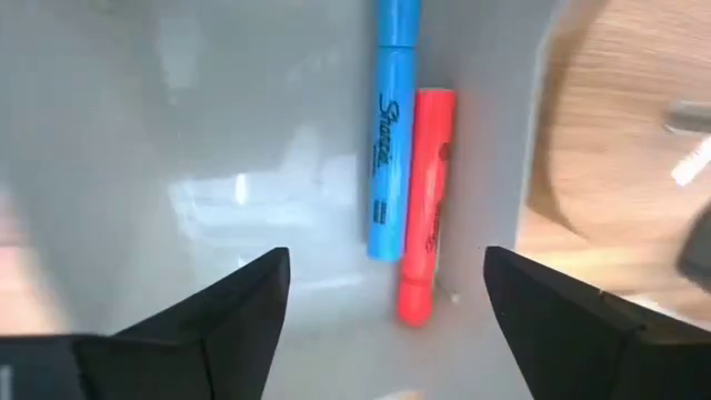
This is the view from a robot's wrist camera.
[request] How wide is the red marker @ [428, 195], for grasping purposes? Measure in centimetres. Tell me briefly.
[reply] Probably around 1.5 centimeters.
[request] Estimate how far from the lens the blue marker @ [391, 122] is. Measure in centimetres. Tell me briefly.
[reply] Estimated at 14.7 centimeters.
